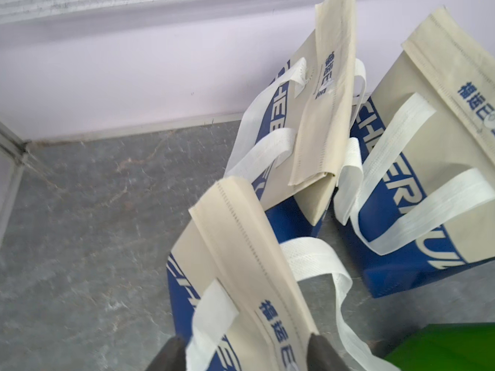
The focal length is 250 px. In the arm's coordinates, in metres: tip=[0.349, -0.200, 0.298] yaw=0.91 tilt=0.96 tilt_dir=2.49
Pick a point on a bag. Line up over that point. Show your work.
Bag: at (431, 226)
Where the gripper would land: (246, 351)
Gap right in the picture ≈ 0.164 m
Gap up in the picture ≈ 0.089 m
Picture right, in the arm's axes = (cos(yaw), sin(yaw)) = (cos(0.91), sin(0.91)) = (0.614, 0.790)
Picture up, in the arm's axes = (-sin(yaw), cos(yaw)) = (-0.790, 0.614)
Move = gap right × picture right + gap up × picture up = 0.164 × (0.614, 0.790) + 0.089 × (-0.790, 0.614) = (0.030, 0.184) m
Target = tip + move = (0.349, -0.200) + (0.030, 0.184) = (0.379, -0.016) m
Distance to move = √(0.030² + 0.184²) = 0.186 m
Lined up before the move (within 0.02 m)? 0.186 ≥ 0.02, so no
